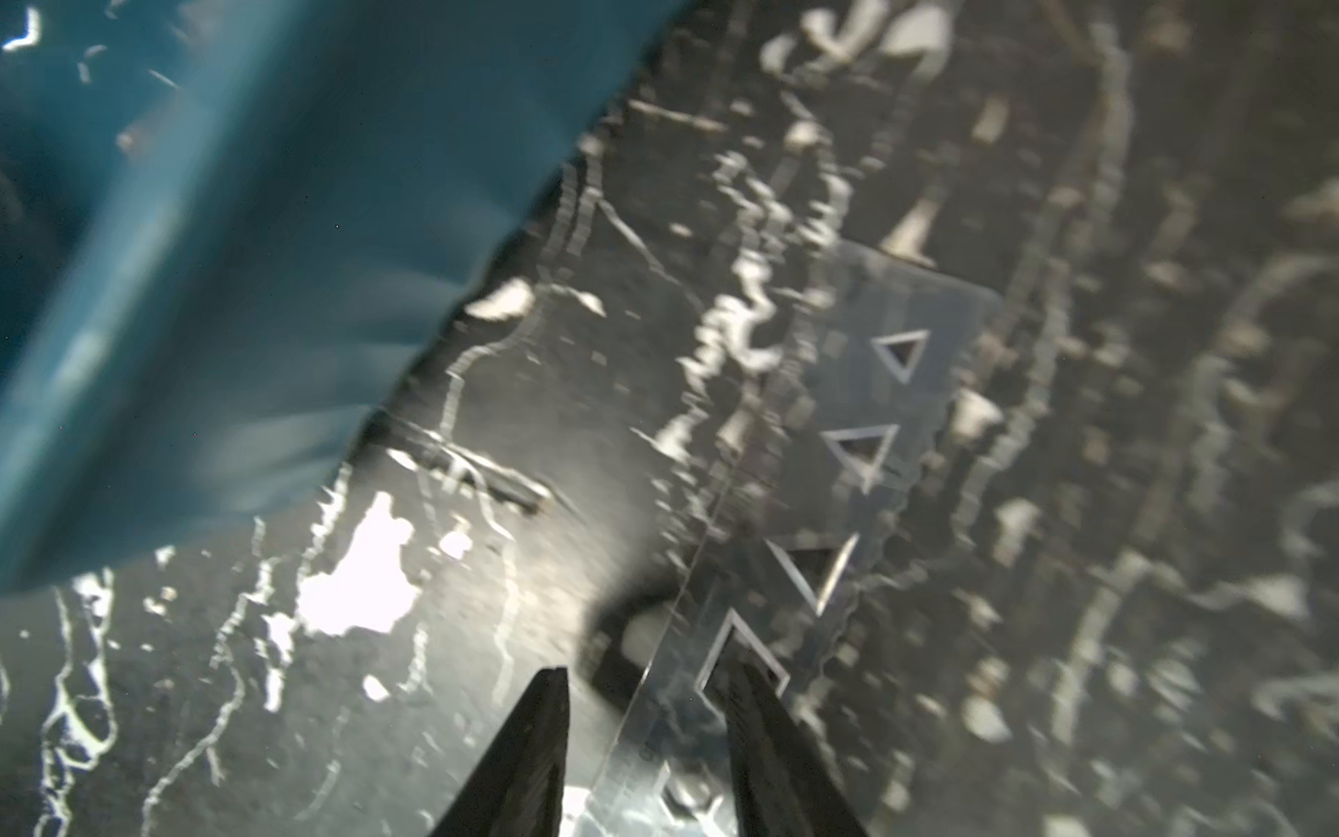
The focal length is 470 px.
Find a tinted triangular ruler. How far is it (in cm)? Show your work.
Location: (858, 446)
Endpoints: (842, 464), (894, 424)
Size in the image = √((894 - 842)² + (464 - 424)²) = 66 px
Actual size ≈ 1.2 cm
Depth = focal length × actual size / size in the image = 470 × 1.2 / 66 = 8.5 cm
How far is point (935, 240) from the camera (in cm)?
8.5
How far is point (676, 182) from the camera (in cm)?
9.4
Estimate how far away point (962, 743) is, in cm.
9.0
